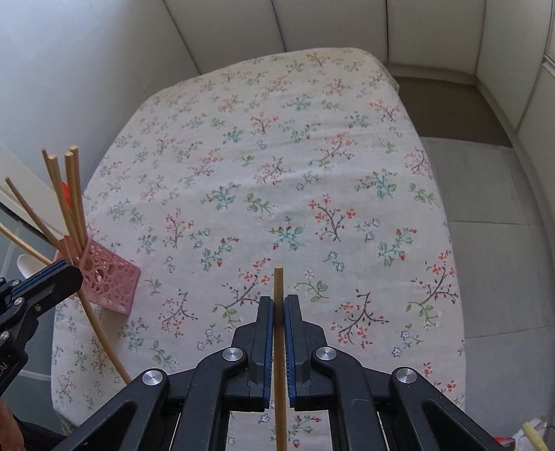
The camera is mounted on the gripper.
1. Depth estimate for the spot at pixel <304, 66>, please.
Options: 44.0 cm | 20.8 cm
44.0 cm
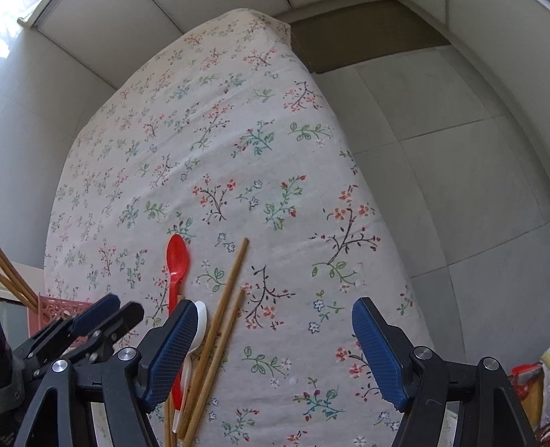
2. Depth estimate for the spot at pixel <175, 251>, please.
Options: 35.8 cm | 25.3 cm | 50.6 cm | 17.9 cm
25.3 cm
